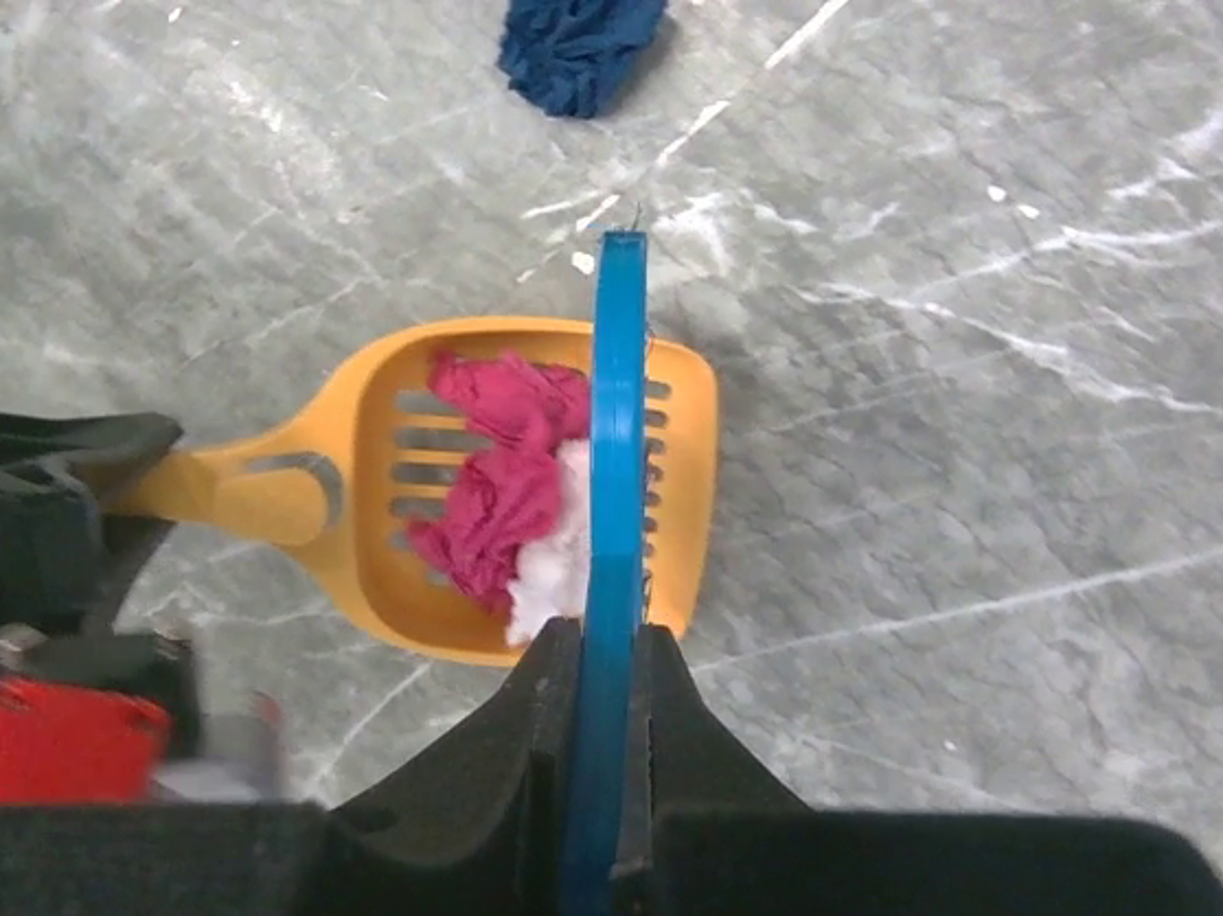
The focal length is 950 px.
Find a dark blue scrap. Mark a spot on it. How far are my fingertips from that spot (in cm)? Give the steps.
Where the fingertips would meet: pixel (611, 641), depth ~ 14.9 cm
Dark blue scrap: pixel (575, 42), depth ~ 25.4 cm
Forward = object depth - fingertip depth = 25.4 - 14.9 = 10.5 cm
Right of the fingertips ~ -1.4 cm
Down from the fingertips ~ -14.7 cm
Total distance = sqrt(forward**2 + right**2 + down**2) = sqrt(10.5**2 + (-1.4)**2 + (-14.7)**2) = 18.1 cm
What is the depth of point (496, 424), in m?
0.277
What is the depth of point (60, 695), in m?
0.113
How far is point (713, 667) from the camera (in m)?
0.328
